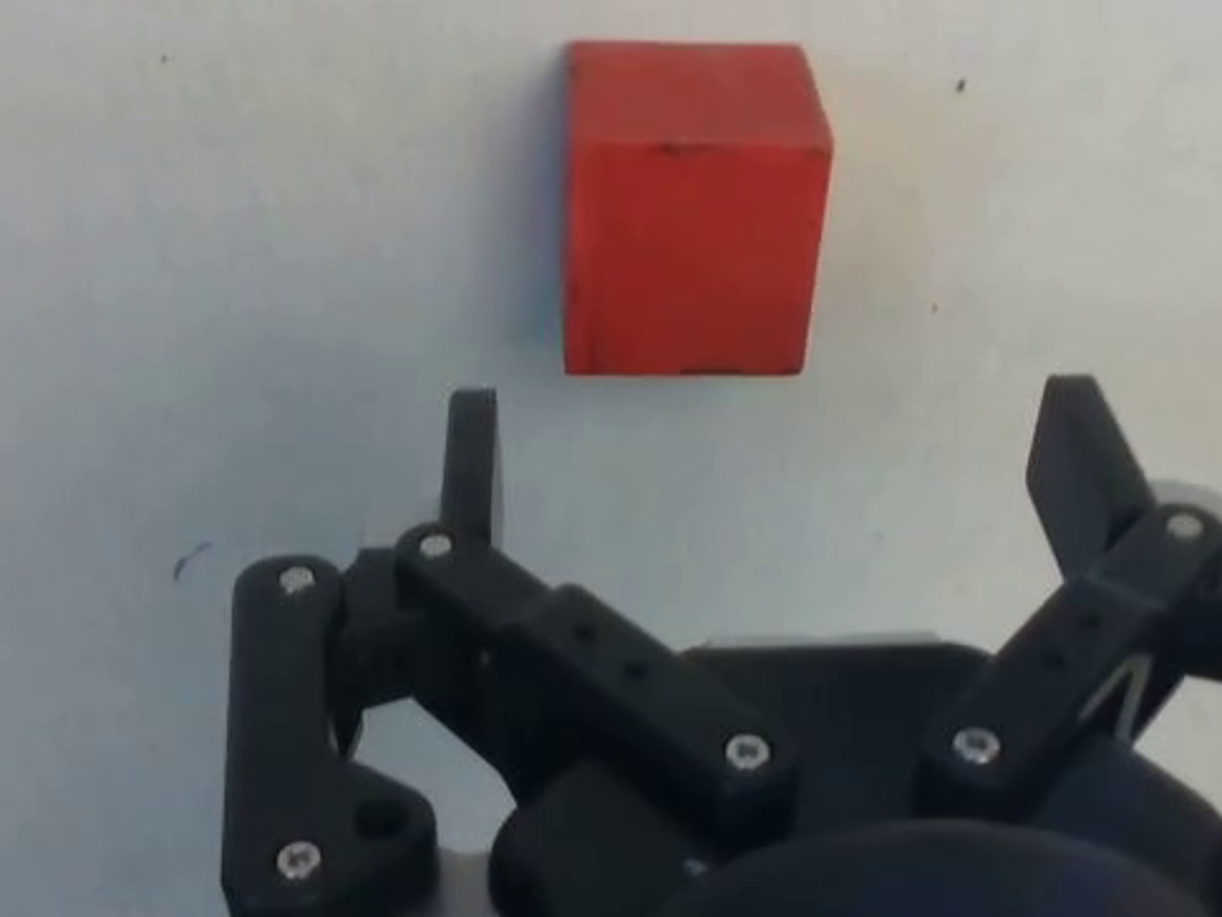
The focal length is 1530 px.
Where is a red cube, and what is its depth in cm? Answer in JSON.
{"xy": [699, 144], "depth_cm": 27.9}
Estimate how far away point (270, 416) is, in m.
0.373
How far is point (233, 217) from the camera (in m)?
0.340
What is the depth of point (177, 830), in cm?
46.4
